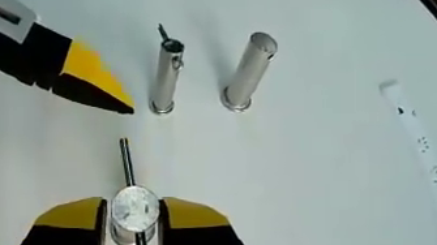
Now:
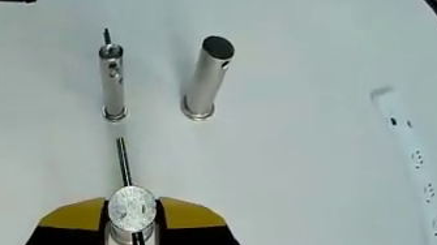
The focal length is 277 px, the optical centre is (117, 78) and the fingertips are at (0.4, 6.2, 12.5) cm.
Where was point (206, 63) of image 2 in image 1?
[252, 56]
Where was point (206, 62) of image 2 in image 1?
[253, 56]
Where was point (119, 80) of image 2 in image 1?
[179, 72]
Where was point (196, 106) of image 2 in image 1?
[237, 97]
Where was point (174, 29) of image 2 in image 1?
[201, 26]
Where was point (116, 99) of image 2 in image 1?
[167, 92]
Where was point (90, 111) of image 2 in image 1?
[137, 106]
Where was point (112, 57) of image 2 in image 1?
[174, 52]
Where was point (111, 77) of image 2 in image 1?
[174, 69]
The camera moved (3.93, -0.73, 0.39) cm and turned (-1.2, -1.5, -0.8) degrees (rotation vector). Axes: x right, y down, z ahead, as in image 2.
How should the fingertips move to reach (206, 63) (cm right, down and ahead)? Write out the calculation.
Same point in image 1: (252, 56)
Lens distortion: too large to triangulate
Estimated depth: about 15.6 cm
Right of the camera: about 5.2 cm
Down from the camera: about -0.9 cm
From the fingertips = (right, down, depth) - fingertips = (5.2, -0.9, 15.6) - (0.4, 6.2, 12.5) = (4.8, -7.1, 3.1) cm
Between the fingers? no
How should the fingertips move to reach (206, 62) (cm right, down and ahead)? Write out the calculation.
Same point in image 1: (253, 56)
Lens distortion: too large to triangulate
Estimated depth: about 15.6 cm
Right of the camera: about 5.2 cm
Down from the camera: about -0.9 cm
From the fingertips = (right, down, depth) - fingertips = (5.2, -0.9, 15.6) - (0.4, 6.2, 12.5) = (4.8, -7.1, 3.1) cm
Between the fingers? no
